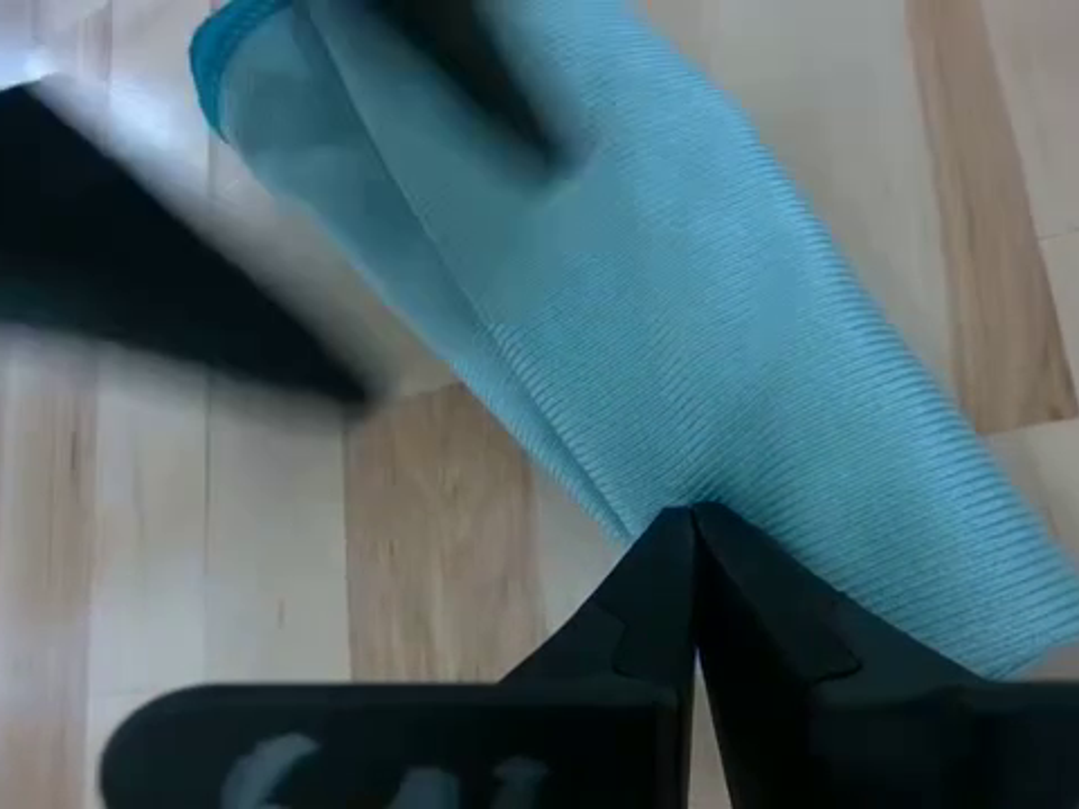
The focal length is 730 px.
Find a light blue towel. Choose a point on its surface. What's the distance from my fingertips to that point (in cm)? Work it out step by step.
Where the fingertips would meet: at (690, 539), depth: about 11.0 cm
Light blue towel: at (632, 295), depth: about 11.8 cm
Forward = object depth - fingertip depth = 11.8 - 11.0 = 0.8 cm
Right of the fingertips: about -0.8 cm
Down from the fingertips: about -3.8 cm
Straight-line distance = sqrt(forward^2 + right^2 + down^2) = sqrt(0.8^2 + (-0.8)^2 + (-3.8)^2) = 4.0 cm
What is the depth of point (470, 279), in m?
0.13
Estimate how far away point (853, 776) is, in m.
0.05
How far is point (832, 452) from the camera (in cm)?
10.2
